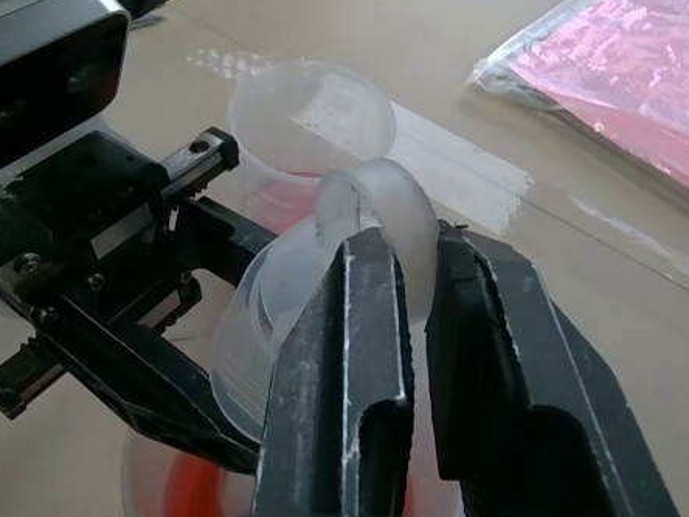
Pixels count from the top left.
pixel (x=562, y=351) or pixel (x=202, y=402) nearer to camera pixel (x=562, y=351)
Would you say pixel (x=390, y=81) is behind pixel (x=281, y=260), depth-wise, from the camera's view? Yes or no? yes
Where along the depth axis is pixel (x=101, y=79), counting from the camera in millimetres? 154 millimeters
